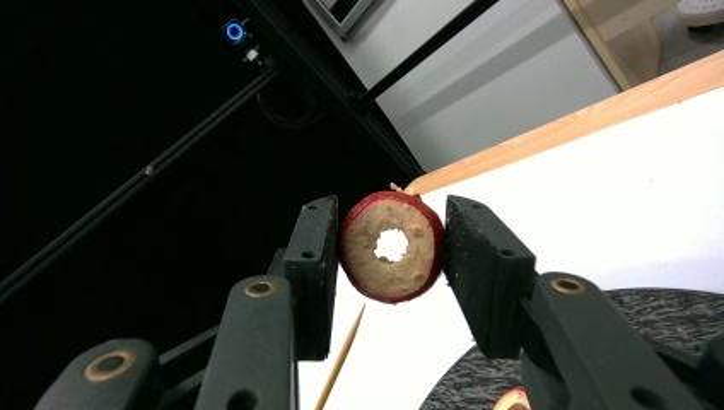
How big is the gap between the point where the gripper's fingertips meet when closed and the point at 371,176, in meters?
1.484

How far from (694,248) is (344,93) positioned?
1.341m

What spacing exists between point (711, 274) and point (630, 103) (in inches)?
9.29

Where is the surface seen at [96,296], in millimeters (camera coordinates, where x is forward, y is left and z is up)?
(1019, 733, -254)

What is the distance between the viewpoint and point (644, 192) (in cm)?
24.0

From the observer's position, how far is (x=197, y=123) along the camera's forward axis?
1.244 meters

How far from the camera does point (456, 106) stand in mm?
1559

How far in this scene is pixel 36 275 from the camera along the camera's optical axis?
93.3 cm

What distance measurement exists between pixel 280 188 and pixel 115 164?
0.519 metres

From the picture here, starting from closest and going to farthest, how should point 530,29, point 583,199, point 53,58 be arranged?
point 583,199 < point 53,58 < point 530,29

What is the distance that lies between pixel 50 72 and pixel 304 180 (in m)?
0.816

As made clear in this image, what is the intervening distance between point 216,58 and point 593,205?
135.9 centimetres

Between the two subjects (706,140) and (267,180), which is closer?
(706,140)

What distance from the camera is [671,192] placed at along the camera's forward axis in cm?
22.5

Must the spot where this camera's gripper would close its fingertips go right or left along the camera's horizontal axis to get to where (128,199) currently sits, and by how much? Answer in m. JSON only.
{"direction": "left", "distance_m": 0.687}

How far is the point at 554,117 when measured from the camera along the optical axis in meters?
1.371

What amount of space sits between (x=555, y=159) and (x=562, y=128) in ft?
0.313

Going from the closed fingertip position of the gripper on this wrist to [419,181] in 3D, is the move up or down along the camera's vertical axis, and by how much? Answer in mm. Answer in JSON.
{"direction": "up", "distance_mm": 44}

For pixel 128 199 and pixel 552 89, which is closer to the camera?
pixel 128 199

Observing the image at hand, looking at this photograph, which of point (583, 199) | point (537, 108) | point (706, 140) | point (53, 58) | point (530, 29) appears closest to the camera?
point (706, 140)

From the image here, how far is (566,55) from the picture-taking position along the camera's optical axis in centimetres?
123.7

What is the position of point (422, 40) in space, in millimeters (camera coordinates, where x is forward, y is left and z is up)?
(1447, -240, 643)

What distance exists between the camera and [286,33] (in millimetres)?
1332

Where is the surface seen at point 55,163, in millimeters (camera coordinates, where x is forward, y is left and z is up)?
(1014, 842, 114)

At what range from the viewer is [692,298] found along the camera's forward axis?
154 millimetres

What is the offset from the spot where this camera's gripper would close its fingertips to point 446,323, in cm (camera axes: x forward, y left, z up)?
(17.5, -5.7, -8.6)
